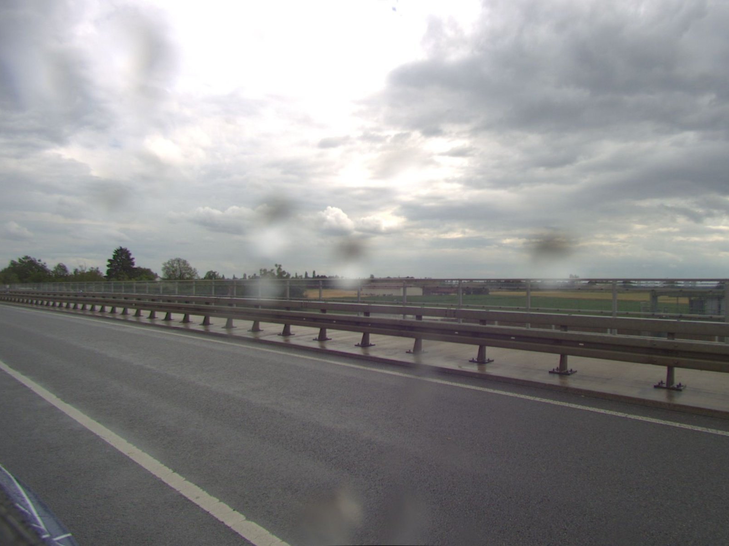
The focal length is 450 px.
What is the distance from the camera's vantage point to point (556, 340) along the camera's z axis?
621cm

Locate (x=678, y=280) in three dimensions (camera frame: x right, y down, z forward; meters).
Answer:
(5.73, 0.13, 8.03)

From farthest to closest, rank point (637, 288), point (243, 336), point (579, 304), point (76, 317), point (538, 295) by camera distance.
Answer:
point (76, 317) → point (243, 336) → point (538, 295) → point (579, 304) → point (637, 288)

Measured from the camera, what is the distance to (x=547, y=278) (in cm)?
971

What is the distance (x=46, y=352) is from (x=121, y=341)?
179cm

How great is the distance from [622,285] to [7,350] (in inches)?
501

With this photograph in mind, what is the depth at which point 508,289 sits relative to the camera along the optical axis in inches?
411

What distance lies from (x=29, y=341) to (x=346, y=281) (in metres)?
8.27

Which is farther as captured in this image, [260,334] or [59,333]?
[59,333]

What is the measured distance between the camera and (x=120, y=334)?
13.3m

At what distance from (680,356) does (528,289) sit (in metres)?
4.95

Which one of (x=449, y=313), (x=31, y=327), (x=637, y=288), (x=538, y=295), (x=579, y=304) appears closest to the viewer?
(x=449, y=313)

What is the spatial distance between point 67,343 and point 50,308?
1739cm

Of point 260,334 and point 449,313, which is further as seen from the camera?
point 260,334

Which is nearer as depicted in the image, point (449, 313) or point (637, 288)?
point (449, 313)

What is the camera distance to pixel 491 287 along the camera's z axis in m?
10.7

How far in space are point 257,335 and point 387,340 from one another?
10.9ft

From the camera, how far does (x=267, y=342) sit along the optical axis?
1008 centimetres

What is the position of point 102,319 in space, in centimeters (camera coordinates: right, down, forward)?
(-979, 171, 1752)

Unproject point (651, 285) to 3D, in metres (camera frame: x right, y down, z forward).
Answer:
(5.47, 0.23, 8.40)

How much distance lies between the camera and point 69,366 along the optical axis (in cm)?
809

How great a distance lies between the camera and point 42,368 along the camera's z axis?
7.89 metres

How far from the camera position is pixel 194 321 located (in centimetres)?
1535
